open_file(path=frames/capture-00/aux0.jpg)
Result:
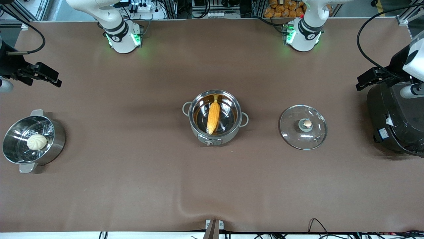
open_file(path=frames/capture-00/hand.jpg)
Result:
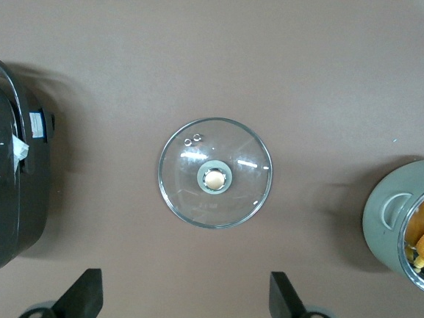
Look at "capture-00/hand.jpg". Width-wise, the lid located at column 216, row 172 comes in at 23.9 cm.
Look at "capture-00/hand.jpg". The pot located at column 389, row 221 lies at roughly 50.6 cm from the camera.
